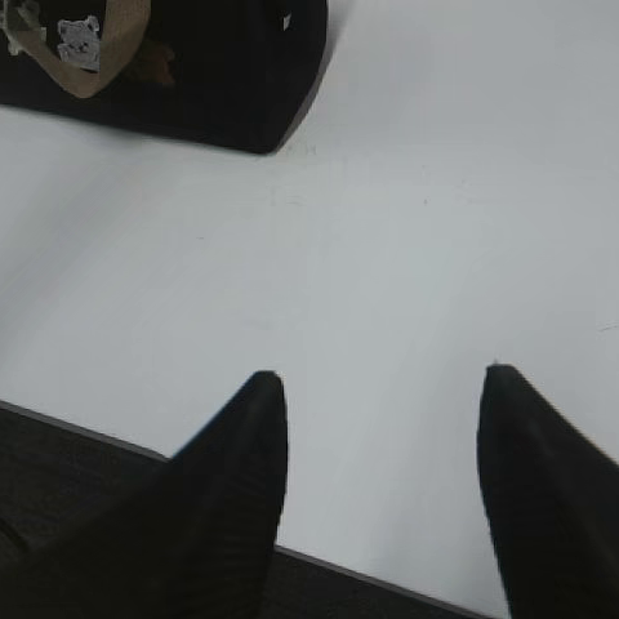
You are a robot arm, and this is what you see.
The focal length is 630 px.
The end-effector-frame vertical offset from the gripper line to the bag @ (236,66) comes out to three centimetres up.
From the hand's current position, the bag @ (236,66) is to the left.
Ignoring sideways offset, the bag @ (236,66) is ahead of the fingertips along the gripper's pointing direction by thirty-two centimetres.
